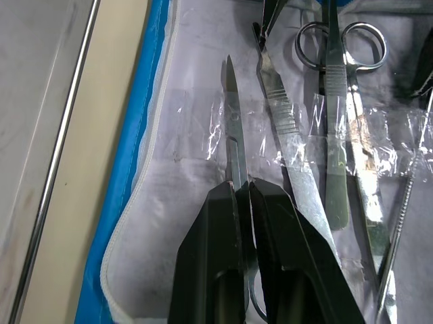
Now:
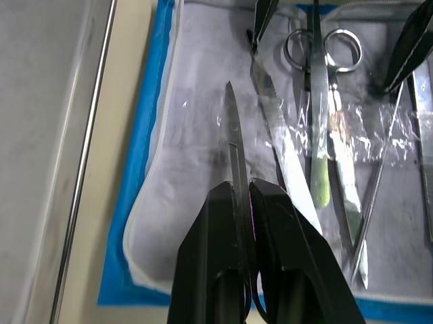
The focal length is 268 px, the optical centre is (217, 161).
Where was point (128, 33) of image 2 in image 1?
[118, 27]
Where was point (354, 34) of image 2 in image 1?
[376, 28]
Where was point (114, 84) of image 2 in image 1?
[100, 84]
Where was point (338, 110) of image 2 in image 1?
[359, 115]
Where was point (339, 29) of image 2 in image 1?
[359, 22]
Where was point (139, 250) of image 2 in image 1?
[122, 280]
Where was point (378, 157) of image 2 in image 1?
[407, 171]
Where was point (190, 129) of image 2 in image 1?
[185, 137]
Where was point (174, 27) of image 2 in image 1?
[170, 20]
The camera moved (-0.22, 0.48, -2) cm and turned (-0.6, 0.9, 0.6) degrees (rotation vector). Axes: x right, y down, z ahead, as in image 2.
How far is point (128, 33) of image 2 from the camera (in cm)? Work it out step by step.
Same point in image 1: (118, 27)
Lens distortion: small
Without the rotation = (118, 27) rotated by (0.6, -0.9, -0.6) degrees = (111, 24)
Shift in x = 111 - 128 = -17 px
Pixels from centre = 111 - 217 = -106 px
Depth = (focal length * move right - pixels from centre * move ahead) / shift = (268 * (-0.22) - (-106) * (-2)) / (-17) = (-58.96 - 212) / (-17) = -270.96 / (-17) = 15.9 cm
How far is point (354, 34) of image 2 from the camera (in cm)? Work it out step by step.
Same point in image 1: (376, 28)
Lens distortion: small
Without the rotation = (376, 28) rotated by (0.6, -0.9, -0.6) degrees = (370, 24)
Shift in x = 370 - 354 = 16 px
Pixels from centre = 370 - 217 = 153 px
Depth = (focal length * move right - pixels from centre * move ahead) / shift = (268 * (-0.22) - 153 * (-2)) / 16 = (-58.96 - (-306)) / 16 = 247.04 / 16 = 15.4 cm
